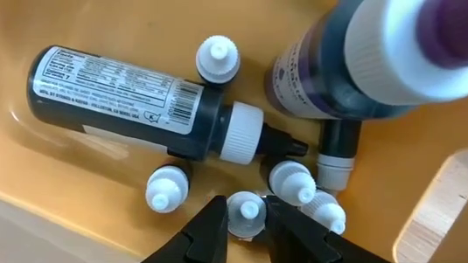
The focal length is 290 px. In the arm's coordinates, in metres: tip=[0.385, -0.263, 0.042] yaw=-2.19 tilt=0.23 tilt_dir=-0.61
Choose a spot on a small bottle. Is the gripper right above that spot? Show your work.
Small bottle: at (245, 210)
Spot straight below the gripper: (249, 206)
Gap right in the picture ~ -0.001 m
Gap up in the picture ~ 0.000 m
Picture right, in the arm's axes = (cos(yaw), sin(yaw)) = (cos(-2.19), sin(-2.19)) = (-0.580, -0.814)
Picture up, in the arm's axes = (-sin(yaw), cos(yaw)) = (0.814, -0.580)
Move = gap right * picture right + gap up * picture up = -0.001 * (-0.580, -0.814) + 0.000 * (0.814, -0.580) = (0.001, 0.001) m
New position = tip + move = (0.385, -0.263) + (0.001, 0.001) = (0.386, -0.262) m
Length of the move = sqrt(0.001**2 + 0.001**2) = 0.001 m
Lined up (within 0.02 m)? 0.001 < 0.02, so yes
